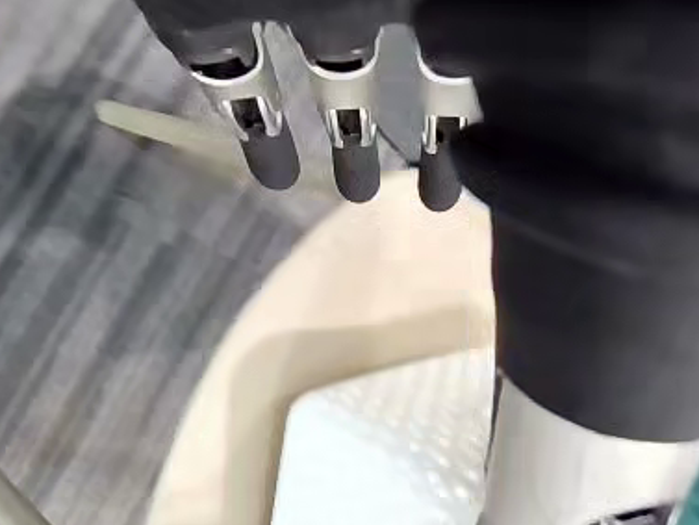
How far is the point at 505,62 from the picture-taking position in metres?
0.045

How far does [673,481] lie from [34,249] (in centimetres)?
66.6

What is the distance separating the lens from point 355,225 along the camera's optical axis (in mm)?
325

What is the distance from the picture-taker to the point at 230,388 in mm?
296

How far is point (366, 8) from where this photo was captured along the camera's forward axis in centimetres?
6.3

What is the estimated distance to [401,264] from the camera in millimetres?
359

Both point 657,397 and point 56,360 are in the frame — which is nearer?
point 657,397

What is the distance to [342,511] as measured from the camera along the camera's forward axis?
254 mm

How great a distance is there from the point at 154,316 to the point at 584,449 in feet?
2.335

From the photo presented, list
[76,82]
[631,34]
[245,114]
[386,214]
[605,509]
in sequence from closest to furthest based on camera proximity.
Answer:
1. [631,34]
2. [605,509]
3. [245,114]
4. [386,214]
5. [76,82]

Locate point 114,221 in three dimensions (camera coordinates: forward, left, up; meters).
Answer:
(0.670, 0.259, 0.043)

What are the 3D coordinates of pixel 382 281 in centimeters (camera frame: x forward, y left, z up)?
(35.2, -2.2, -1.2)

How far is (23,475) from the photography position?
2.155ft

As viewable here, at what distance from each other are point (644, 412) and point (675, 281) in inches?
0.65

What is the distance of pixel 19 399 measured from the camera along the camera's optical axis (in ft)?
2.099

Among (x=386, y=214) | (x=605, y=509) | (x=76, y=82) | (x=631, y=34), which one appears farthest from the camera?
(x=76, y=82)

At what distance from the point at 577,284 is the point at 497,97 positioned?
1.9cm

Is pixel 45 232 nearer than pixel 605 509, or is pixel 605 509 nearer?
pixel 605 509

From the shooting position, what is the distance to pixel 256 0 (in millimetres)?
65

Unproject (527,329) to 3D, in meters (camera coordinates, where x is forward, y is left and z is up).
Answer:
(0.062, -0.021, -0.008)

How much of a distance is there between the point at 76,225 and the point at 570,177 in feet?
2.209

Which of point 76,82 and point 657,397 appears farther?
point 76,82

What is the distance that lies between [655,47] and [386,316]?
0.326 meters
